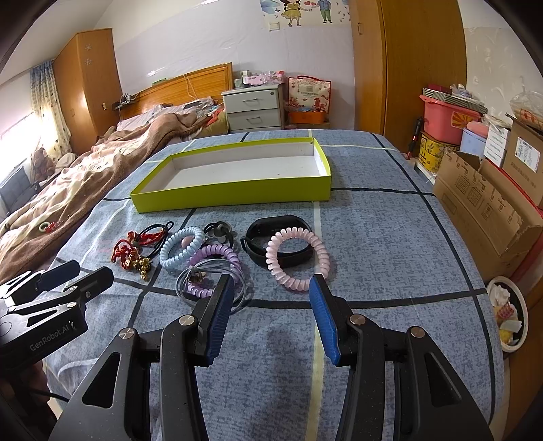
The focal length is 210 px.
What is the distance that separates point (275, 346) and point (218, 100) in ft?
6.251

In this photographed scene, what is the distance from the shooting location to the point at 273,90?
45.67 inches

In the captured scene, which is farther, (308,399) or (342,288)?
(342,288)

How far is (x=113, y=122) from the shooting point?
64.01 inches

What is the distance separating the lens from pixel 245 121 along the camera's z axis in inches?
52.98

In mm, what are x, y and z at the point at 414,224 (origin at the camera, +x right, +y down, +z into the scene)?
(163, -4, 195)

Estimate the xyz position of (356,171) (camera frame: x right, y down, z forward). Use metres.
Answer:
(0.133, -0.087, 0.293)

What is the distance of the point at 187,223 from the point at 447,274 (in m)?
0.287

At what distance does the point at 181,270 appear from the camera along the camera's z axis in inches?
7.10

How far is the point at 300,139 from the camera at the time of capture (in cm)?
33.5

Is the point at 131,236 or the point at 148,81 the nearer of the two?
the point at 131,236

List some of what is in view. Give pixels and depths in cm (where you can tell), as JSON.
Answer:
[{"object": "pink coil band", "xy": [299, 260]}, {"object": "pink bin", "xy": [445, 115]}, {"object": "shallow yellow-green box", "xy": [234, 195], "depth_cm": 24.3}, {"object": "light-blue coil band", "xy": [182, 248]}, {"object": "black wristband", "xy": [262, 227], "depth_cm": 20.2}, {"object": "purple coil band", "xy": [212, 268]}]

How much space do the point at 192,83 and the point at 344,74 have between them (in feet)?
4.415

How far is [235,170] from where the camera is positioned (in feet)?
1.075

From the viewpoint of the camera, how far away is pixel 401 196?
0.234 m

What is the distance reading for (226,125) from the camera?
135.0 centimetres

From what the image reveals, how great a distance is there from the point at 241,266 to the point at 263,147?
0.240 m

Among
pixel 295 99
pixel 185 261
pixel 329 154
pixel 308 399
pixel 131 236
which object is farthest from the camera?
pixel 295 99
